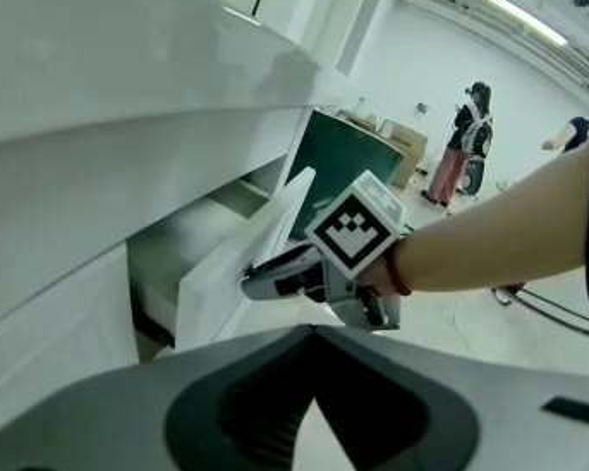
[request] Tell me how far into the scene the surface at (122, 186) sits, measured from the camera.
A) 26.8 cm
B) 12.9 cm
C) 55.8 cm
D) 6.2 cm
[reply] B
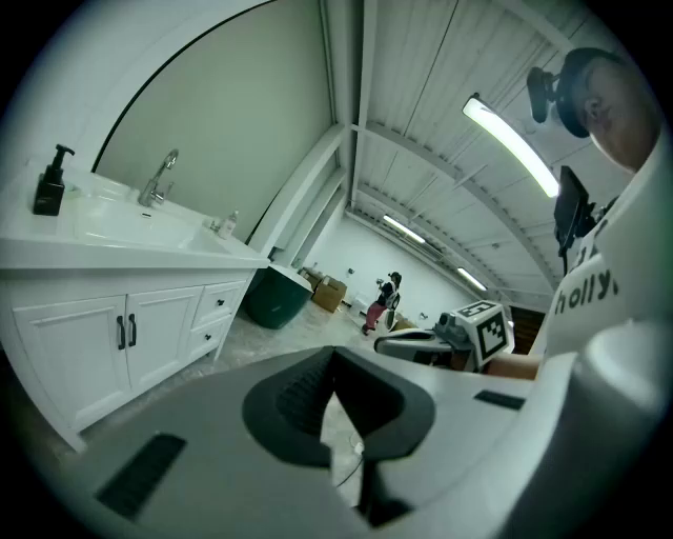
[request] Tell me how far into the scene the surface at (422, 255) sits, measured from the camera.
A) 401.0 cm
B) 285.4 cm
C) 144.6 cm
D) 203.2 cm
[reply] A
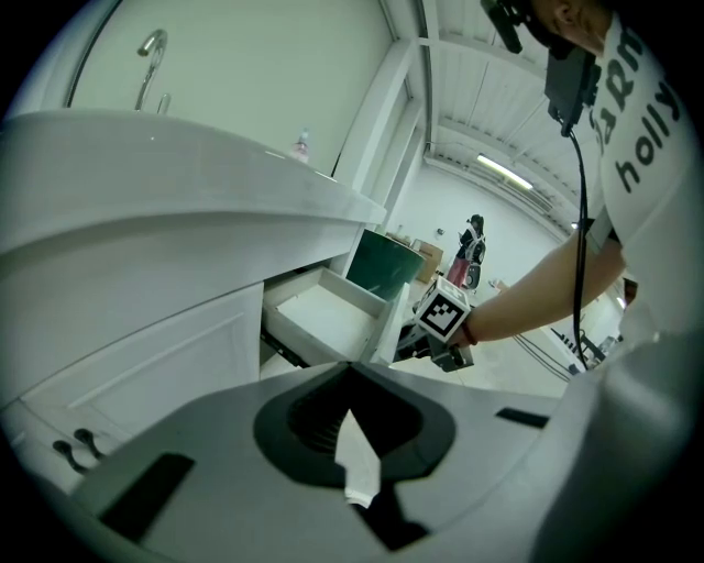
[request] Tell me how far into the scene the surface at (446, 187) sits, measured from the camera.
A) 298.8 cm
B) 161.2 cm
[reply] A
